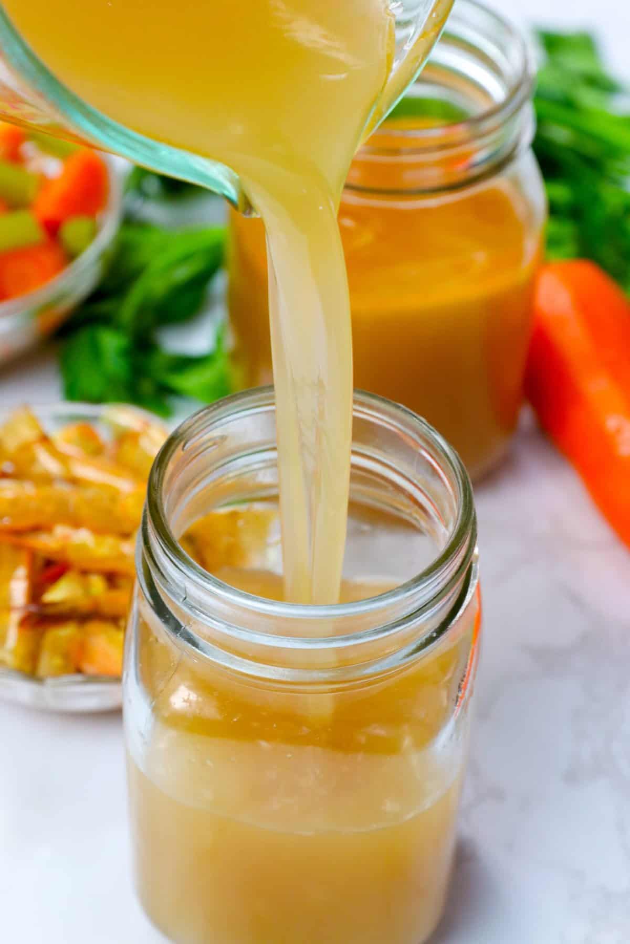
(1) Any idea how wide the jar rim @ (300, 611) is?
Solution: ~8.2 cm.
